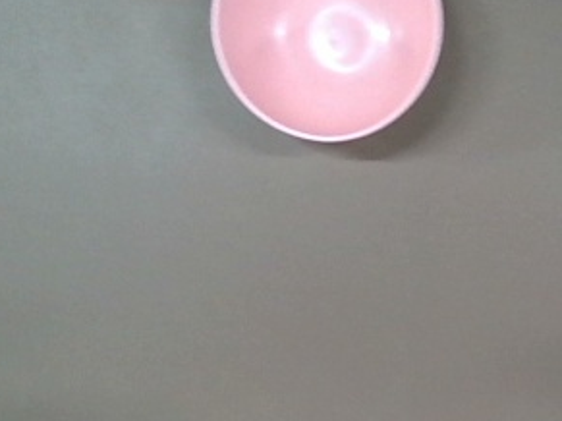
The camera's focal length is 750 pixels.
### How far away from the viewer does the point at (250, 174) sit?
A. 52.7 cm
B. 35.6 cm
A

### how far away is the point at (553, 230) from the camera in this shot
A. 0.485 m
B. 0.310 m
A

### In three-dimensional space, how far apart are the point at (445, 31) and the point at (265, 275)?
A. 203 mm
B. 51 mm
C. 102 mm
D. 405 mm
A

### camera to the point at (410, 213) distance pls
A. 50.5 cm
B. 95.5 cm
A

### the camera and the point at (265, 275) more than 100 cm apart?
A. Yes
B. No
B

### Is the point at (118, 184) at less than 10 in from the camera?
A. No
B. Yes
A

